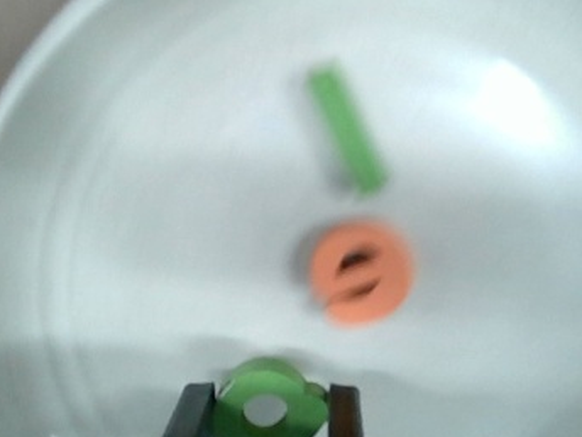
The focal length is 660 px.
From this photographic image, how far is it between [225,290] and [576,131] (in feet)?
0.316

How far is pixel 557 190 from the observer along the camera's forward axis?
0.163m

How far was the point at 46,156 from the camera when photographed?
14.6 centimetres

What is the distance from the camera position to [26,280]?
0.155 m

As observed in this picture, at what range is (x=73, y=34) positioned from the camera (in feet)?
0.438

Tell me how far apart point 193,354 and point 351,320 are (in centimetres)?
4.2

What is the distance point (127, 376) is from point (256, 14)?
0.316ft

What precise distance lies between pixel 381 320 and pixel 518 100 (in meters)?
0.066

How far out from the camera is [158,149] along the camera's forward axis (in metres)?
0.157

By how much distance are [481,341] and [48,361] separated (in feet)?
0.362

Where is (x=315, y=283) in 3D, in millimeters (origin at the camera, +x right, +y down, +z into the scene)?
(6, 16, 165)

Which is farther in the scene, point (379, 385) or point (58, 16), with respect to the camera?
point (379, 385)

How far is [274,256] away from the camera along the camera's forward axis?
0.167 meters

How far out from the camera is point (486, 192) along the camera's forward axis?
0.164 metres

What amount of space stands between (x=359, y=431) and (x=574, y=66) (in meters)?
0.098

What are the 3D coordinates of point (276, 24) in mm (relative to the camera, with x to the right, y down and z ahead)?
(-3, -45, 150)

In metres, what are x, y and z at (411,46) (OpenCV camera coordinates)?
(0.029, -0.041, 0.154)

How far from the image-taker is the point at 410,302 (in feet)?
0.560

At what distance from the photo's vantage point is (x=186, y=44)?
5.83 inches

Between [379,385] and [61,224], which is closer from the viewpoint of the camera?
[61,224]
